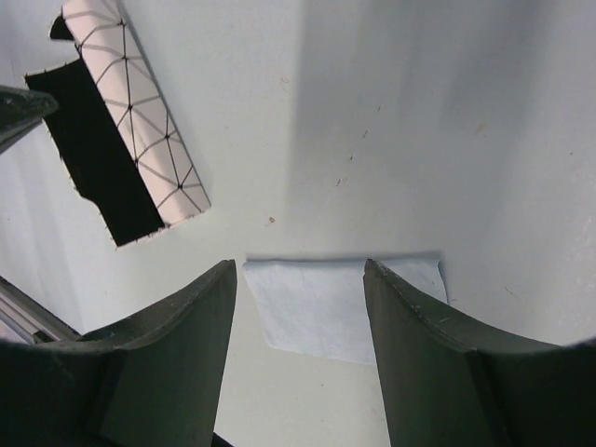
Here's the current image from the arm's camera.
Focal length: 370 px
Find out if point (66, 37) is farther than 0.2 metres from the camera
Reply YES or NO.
YES

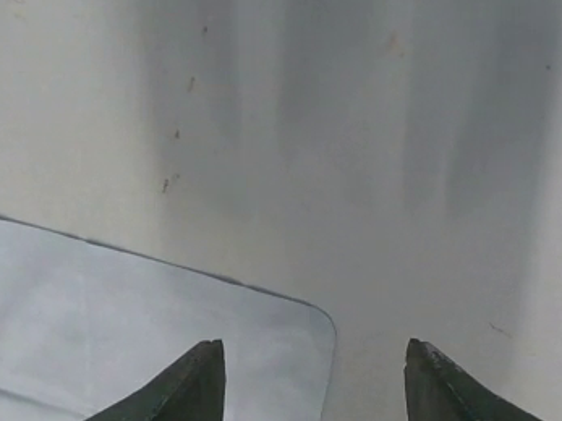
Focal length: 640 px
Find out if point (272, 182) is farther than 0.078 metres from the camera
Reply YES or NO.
YES

